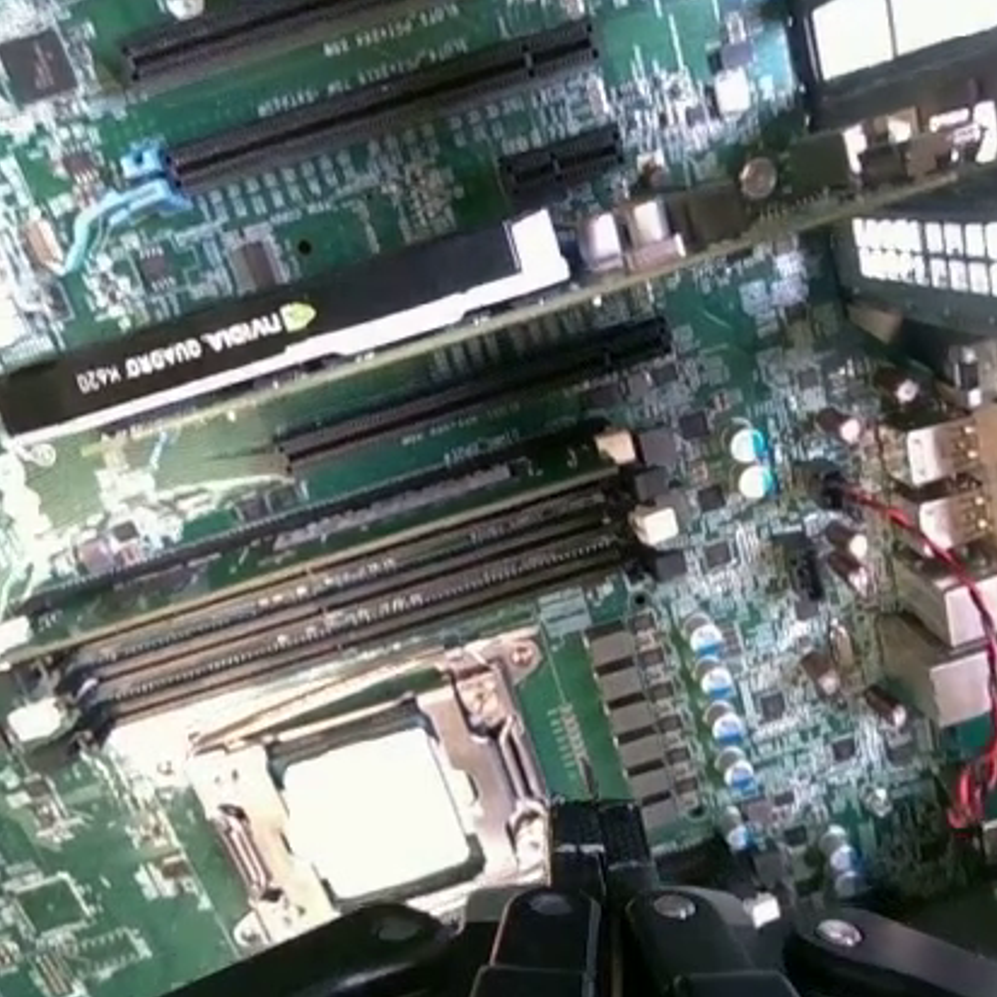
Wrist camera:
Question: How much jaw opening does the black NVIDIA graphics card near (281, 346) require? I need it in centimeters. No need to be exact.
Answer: ~1 cm

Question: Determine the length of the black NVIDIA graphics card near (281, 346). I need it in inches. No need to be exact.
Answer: ~3 in

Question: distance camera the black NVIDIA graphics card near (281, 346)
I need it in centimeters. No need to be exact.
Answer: ~14 cm

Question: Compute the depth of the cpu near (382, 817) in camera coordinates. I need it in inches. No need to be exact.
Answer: ~10 in

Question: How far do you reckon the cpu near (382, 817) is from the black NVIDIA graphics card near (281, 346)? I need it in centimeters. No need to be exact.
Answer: ~14 cm

